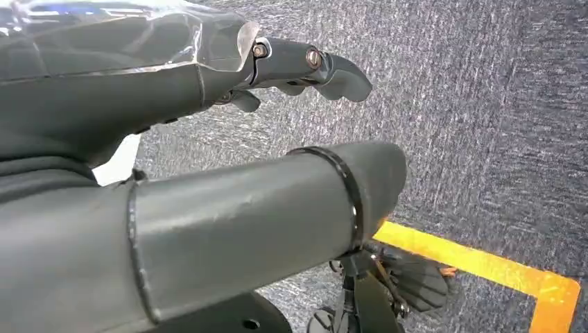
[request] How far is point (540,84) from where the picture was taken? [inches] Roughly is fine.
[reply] It's 19 in away.
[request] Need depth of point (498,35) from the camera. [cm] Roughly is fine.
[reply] About 53 cm from the camera.
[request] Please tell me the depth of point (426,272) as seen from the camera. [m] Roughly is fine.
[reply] 0.54 m, roughly.
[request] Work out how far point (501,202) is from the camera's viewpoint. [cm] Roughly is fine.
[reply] 50 cm from the camera.
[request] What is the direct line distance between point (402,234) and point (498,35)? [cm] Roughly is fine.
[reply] Around 40 cm.
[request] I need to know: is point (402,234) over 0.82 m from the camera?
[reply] Nope.
